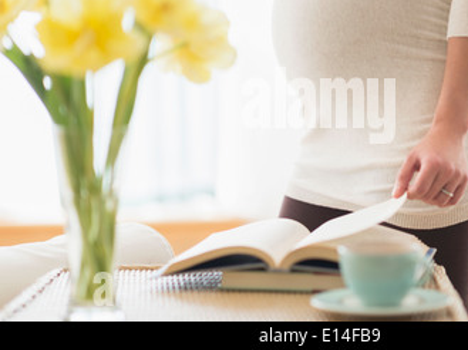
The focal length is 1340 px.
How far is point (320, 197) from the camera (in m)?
2.151
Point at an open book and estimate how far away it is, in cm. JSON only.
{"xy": [286, 249], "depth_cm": 167.3}
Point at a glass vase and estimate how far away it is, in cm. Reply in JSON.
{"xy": [90, 222], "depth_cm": 144.1}
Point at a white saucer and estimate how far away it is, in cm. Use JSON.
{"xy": [359, 309], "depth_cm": 145.5}
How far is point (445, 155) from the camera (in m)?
1.870
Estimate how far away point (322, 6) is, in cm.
212.4
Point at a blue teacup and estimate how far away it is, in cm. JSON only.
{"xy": [384, 271], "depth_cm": 145.0}
